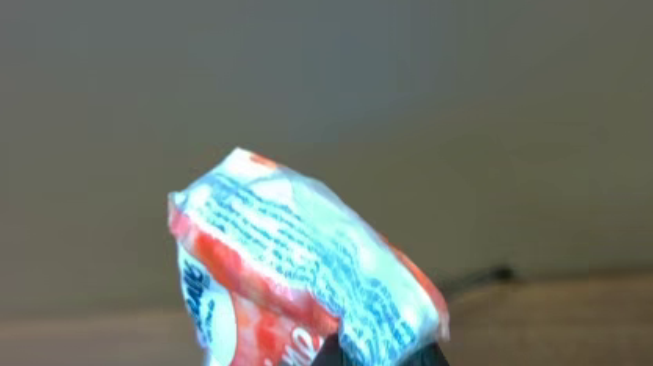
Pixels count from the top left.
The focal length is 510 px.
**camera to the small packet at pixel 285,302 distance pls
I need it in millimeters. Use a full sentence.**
In this image, the depth of the small packet at pixel 285,302 is roughly 102 mm.

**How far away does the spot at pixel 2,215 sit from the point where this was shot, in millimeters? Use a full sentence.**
The spot at pixel 2,215 appears at a camera distance of 363 mm.

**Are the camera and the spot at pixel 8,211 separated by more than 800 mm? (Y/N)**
N

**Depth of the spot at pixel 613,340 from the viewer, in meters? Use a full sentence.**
Along the camera's viewing axis, the spot at pixel 613,340 is 0.29 m out.

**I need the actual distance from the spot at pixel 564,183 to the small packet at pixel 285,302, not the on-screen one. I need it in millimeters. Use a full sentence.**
As the crow flies, the spot at pixel 564,183 to the small packet at pixel 285,302 is 228 mm.

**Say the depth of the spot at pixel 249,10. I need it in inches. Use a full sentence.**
The spot at pixel 249,10 appears at a camera distance of 9 in.

